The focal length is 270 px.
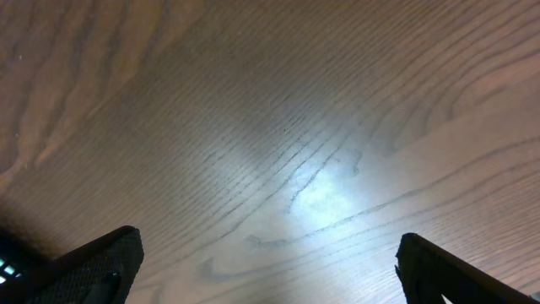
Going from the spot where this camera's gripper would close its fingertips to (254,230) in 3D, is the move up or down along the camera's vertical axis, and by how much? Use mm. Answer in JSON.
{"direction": "down", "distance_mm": 46}

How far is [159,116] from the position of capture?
222 mm

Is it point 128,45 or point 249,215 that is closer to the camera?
point 128,45

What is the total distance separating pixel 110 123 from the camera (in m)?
0.225

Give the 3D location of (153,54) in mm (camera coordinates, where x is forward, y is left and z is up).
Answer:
(200, 84, 71)

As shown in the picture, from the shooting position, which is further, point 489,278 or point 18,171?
point 18,171

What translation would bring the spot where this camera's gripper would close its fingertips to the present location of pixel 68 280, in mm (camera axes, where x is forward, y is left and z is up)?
(-31, 46, 4)

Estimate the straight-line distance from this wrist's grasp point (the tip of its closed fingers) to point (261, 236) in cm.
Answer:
19.1

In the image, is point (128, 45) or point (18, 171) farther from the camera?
point (18, 171)

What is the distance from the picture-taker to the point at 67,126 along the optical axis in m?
0.226

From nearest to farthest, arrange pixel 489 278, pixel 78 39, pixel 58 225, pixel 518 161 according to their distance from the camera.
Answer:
pixel 489 278 → pixel 78 39 → pixel 518 161 → pixel 58 225

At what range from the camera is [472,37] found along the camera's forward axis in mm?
193

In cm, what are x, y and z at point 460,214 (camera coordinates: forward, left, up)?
(26.5, -18.8, -6.3)

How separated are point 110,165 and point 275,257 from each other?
0.611 feet

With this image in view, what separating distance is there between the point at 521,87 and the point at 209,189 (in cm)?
26.6

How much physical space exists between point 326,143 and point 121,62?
17.2 centimetres

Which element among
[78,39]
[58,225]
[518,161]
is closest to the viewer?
[78,39]

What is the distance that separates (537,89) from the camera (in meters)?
0.210

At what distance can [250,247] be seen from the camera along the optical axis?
0.287 metres

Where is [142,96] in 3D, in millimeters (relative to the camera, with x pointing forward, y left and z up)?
(214, 99, 43)

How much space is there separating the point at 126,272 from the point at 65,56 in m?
0.188

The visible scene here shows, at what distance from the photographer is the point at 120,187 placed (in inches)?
9.97

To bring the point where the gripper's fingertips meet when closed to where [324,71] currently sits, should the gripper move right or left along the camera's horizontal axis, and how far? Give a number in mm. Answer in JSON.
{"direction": "right", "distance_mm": 43}

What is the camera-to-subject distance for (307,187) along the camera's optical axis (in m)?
0.252

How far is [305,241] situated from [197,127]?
15.9cm

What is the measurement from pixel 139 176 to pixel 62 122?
0.245 feet

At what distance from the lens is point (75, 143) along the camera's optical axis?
0.765 feet
